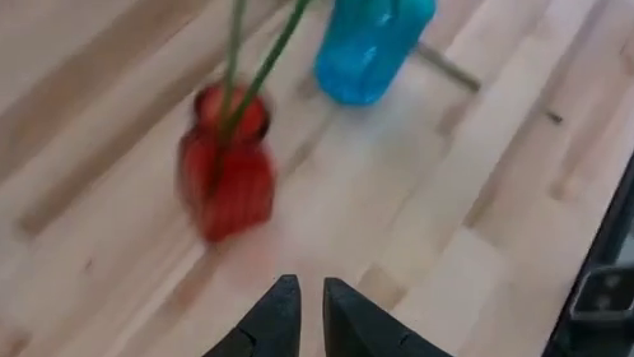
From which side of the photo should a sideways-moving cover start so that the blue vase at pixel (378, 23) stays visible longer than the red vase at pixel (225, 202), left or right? Left.
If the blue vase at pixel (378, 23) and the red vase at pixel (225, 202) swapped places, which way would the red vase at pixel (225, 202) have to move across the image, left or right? Right.
